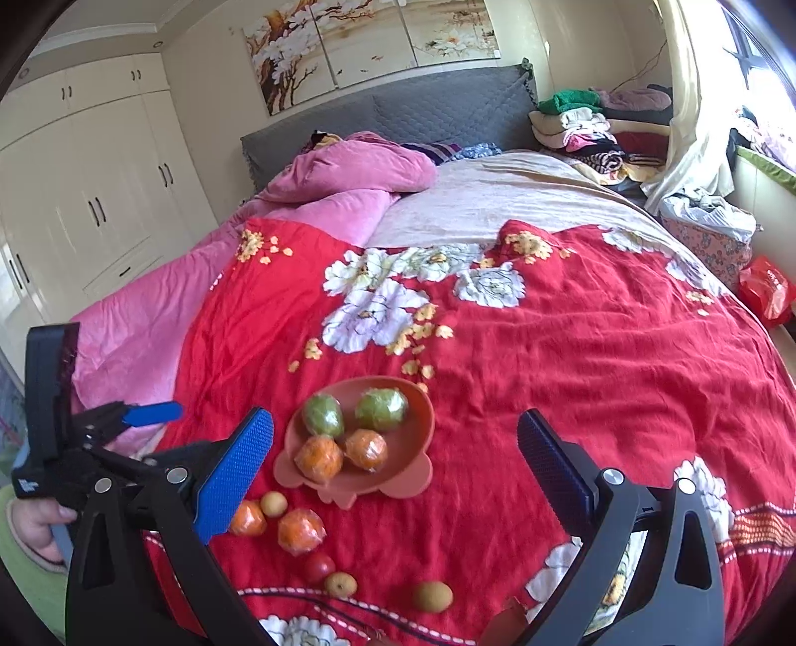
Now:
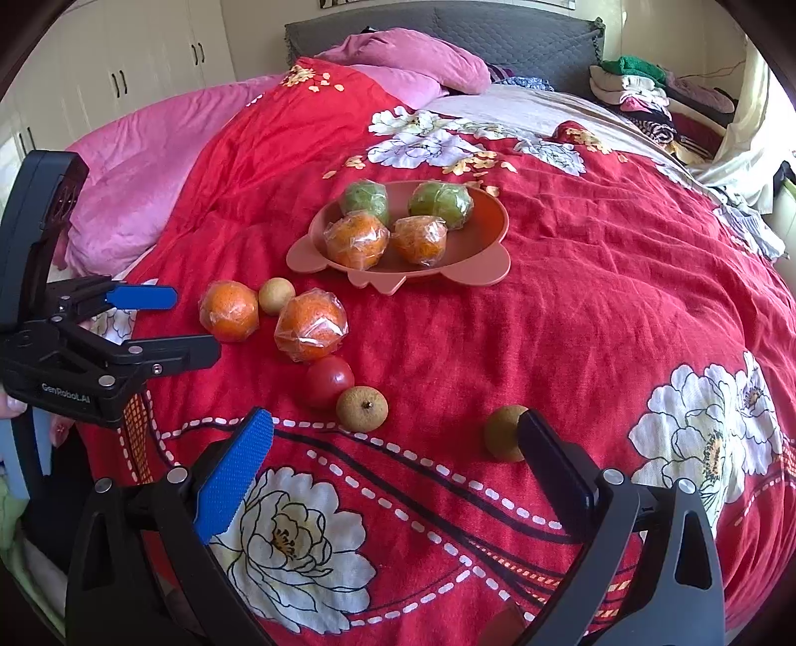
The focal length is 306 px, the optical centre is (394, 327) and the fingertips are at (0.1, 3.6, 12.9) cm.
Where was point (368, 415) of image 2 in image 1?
[343, 590]
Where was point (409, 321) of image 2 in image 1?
[364, 525]
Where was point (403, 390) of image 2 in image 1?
[365, 571]
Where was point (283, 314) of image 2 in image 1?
[280, 529]
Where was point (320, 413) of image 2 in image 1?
[317, 586]
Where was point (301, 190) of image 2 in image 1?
[274, 388]
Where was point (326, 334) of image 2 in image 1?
[310, 541]
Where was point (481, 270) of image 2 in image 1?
[408, 484]
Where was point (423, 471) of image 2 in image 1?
[382, 616]
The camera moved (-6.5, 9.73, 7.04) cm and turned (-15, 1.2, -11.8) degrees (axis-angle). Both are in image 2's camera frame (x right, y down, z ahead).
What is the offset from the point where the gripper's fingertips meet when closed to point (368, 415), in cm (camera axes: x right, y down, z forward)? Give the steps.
Same point in image 1: (343, 590)
Lens distortion: too large to triangulate
Estimated depth ≈ 13.6 cm
Right of the camera = (x - centre x) × depth / focal length = (368 - 394) × 13.6 / 306 = -1.2 cm
Down from the camera = (y - centre y) × depth / focal length = (415 - 327) × 13.6 / 306 = 3.9 cm
Offset = (right, down, depth) - fingertips = (-1.2, 3.9, 13.6) - (0.1, 3.6, 12.9) = (-1.3, 0.3, 0.7) cm
Would closing now pinch that exact spot? maybe
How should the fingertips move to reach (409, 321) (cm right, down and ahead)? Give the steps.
Same point in image 1: (364, 525)
Lens distortion: too large to triangulate
Estimated depth ≈ 17.6 cm
Right of the camera = (x - centre x) × depth / focal length = (409 - 394) × 17.6 / 306 = 0.9 cm
Down from the camera = (y - centre y) × depth / focal length = (321 - 327) × 17.6 / 306 = -0.3 cm
Offset = (right, down, depth) - fingertips = (0.9, -0.3, 17.6) - (0.1, 3.6, 12.9) = (0.8, -3.9, 4.7) cm
Would closing now pinch that exact spot? no
